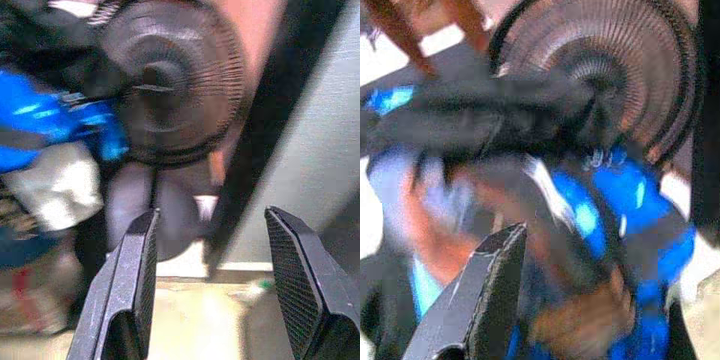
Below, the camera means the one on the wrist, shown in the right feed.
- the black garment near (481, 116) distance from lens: 0.328 m
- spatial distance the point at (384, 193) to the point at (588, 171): 0.146 m
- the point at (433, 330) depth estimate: 0.074 m
